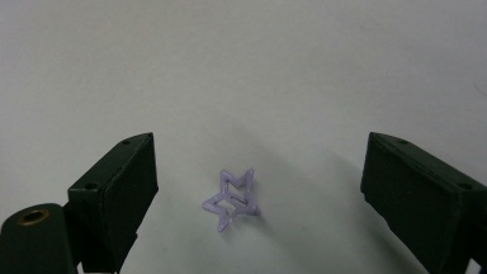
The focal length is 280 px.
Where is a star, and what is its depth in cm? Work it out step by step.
Location: (232, 199)
Edge pixels: (201, 204), (254, 195)
Apparent size = √((254 − 201)² + (204 − 195)²) = 54 px
Actual size ≈ 2.4 cm
Depth = focal length × actual size ÷ apparent size = 280 × 2.4 ÷ 54 = 12.4 cm
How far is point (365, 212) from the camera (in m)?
0.108
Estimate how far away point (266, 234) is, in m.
0.114
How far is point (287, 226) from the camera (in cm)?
11.3
